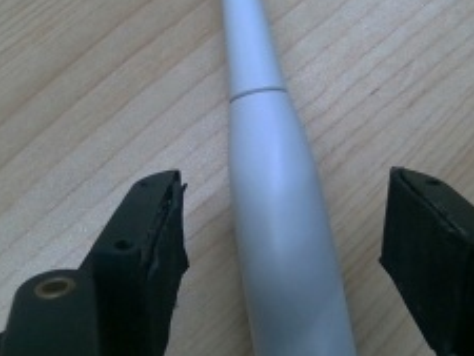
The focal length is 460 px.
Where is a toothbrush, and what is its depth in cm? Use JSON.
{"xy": [304, 350], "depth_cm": 10.5}
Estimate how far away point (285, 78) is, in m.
0.137
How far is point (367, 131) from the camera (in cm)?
13.4
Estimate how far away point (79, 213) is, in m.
0.134
